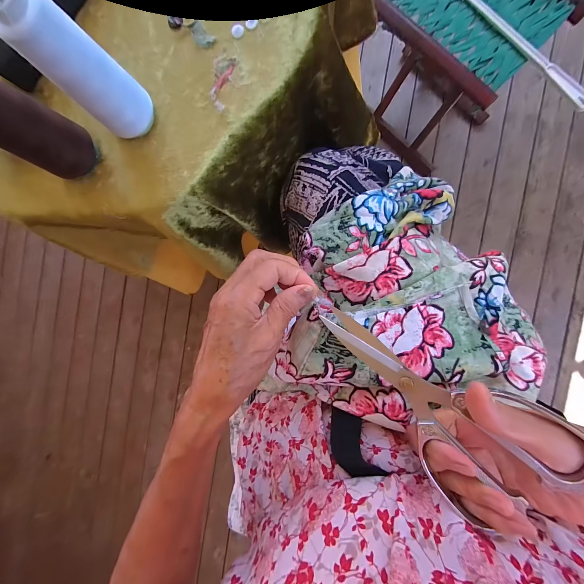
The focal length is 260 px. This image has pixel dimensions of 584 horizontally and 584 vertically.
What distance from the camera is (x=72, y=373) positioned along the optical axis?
0.873 metres

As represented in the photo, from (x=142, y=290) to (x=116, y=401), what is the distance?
36.8cm

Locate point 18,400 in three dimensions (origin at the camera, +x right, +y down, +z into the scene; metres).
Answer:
(-0.918, 0.365, 0.883)

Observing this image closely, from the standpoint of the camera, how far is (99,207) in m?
0.263

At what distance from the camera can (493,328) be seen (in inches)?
10.29

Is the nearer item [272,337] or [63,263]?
[272,337]

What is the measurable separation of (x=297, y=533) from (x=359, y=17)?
24.62 inches

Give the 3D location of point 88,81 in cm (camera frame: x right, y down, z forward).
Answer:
(-15.6, -16.1, 20.1)

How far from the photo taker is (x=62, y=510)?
0.855 metres

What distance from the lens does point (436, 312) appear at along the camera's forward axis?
253 mm

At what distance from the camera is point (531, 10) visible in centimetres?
46.5

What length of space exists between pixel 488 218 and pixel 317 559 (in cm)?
86.7

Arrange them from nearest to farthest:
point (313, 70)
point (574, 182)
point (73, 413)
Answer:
point (313, 70) < point (574, 182) < point (73, 413)

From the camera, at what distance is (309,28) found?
0.235 metres

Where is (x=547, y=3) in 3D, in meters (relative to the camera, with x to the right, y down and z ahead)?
(0.446, -0.504, 0.459)

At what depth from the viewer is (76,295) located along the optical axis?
2.857 ft

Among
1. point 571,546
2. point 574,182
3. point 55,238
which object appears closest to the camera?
point 571,546

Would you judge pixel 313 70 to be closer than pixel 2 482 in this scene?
Yes

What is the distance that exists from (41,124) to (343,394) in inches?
13.97

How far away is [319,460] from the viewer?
0.839 ft

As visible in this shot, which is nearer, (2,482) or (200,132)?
(200,132)

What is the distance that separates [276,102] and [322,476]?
0.356 meters

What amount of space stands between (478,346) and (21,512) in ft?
4.675
